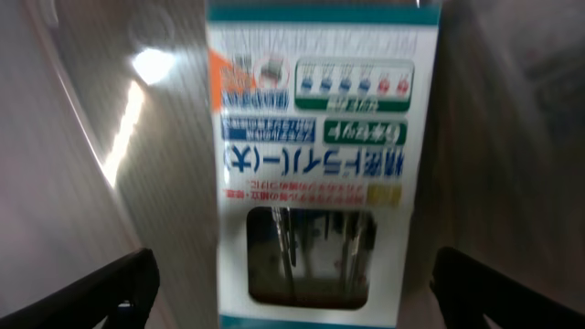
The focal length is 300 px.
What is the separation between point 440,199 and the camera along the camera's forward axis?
0.436ft

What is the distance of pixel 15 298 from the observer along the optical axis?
0.603 ft

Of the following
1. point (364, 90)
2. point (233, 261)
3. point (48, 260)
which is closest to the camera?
point (364, 90)

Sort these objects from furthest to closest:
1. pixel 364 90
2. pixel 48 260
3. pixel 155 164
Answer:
pixel 48 260 → pixel 155 164 → pixel 364 90

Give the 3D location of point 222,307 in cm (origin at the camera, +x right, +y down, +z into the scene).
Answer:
(-2.9, 6.1, 12.6)

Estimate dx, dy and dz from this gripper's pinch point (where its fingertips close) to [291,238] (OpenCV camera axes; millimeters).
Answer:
(1, -6, 19)

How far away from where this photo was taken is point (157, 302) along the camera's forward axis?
0.560ft

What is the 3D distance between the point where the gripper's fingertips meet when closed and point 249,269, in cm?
3.1

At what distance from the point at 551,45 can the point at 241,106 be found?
4.72 inches

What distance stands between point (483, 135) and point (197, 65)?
125 mm

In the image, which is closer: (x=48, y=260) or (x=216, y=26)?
(x=216, y=26)

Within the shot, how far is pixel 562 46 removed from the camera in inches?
4.41

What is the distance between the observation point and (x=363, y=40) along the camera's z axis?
9.1cm

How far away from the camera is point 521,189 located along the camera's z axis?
128 mm

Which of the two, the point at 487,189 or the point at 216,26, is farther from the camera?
the point at 487,189

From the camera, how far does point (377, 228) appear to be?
0.11m

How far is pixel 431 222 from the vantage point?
0.448ft

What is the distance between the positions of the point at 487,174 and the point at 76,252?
0.22m

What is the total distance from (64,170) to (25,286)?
3.50 inches

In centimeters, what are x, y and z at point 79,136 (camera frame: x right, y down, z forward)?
(-10.4, -1.3, 14.6)

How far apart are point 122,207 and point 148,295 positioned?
0.08 metres

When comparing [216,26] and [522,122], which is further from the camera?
[522,122]

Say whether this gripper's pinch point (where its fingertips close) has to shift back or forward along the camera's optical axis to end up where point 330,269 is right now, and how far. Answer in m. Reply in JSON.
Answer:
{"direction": "forward", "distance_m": 0.021}

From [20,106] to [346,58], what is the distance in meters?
0.16

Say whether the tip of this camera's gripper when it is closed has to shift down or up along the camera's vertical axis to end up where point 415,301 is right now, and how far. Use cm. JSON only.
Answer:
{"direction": "down", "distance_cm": 3.6}

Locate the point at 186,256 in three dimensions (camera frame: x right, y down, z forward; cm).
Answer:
(-5.5, 5.0, 15.9)

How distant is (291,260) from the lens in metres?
0.12
